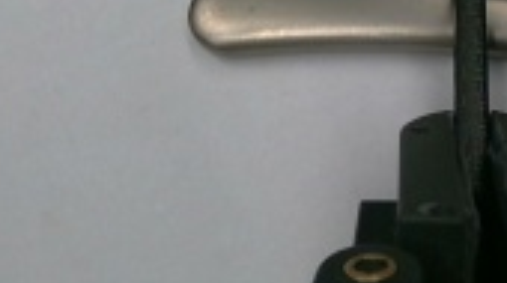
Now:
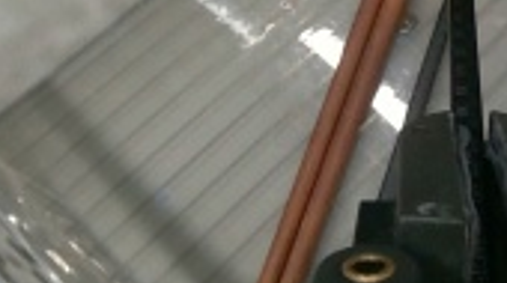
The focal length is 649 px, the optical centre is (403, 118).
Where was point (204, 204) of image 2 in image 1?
out of view
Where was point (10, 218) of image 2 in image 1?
out of view
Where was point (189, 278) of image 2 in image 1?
out of view
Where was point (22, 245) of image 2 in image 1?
out of view
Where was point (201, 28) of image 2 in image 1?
out of view
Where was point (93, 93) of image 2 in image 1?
out of view
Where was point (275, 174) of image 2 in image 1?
out of view
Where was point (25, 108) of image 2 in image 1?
out of view
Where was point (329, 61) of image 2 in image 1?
out of view
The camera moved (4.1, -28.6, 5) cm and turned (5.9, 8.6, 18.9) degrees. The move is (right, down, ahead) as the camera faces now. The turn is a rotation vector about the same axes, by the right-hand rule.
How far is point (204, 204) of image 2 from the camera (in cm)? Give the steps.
Match in image 1: out of view, so can't triangulate
Estimated depth ≈ 19.1 cm
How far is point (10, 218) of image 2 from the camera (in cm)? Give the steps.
Match in image 1: out of view, so can't triangulate
Estimated depth ≈ 18.7 cm
